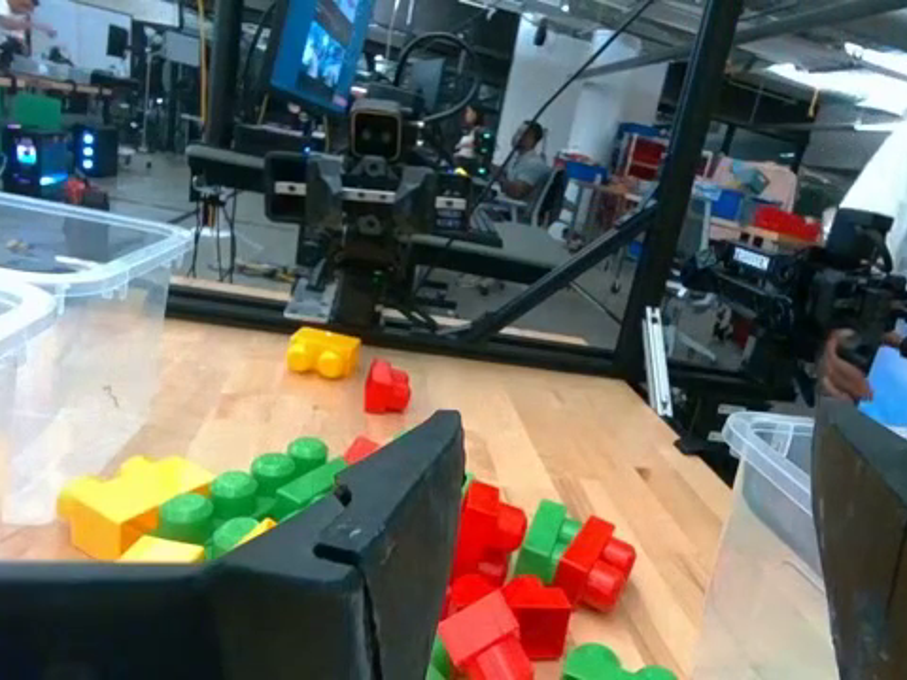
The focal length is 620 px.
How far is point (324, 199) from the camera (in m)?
0.54
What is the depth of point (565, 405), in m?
0.71
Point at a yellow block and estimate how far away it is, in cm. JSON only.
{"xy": [108, 510], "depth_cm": 32.6}
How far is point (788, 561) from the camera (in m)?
0.30
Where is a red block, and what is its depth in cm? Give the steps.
Pixel: (390, 393)
Edges: (387, 361), (387, 410)
Size in pixels = 410 - 361 = 49 px
Real size ~ 4.7 cm
Distance from the camera = focal length * real size / size in pixels = 620 * 4.7 / 49 = 59.5 cm
